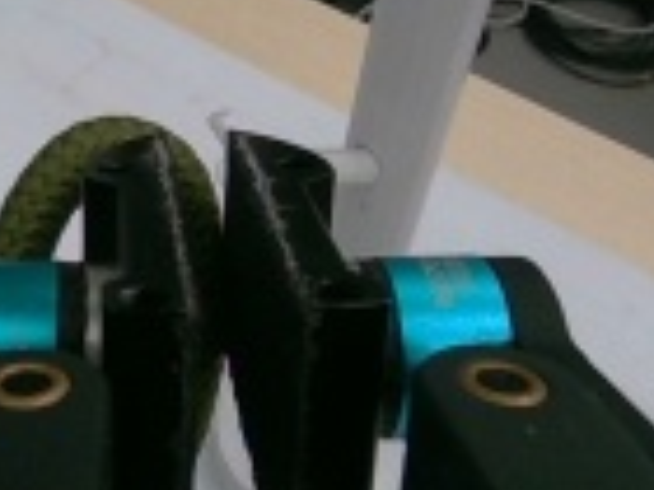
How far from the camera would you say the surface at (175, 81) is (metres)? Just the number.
0.42
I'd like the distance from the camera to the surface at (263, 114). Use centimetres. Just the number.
42
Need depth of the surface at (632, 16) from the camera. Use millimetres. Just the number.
1575
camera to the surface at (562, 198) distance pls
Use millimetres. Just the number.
424
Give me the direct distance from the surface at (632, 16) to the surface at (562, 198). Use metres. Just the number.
1.24
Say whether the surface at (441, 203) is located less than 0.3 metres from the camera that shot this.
No.
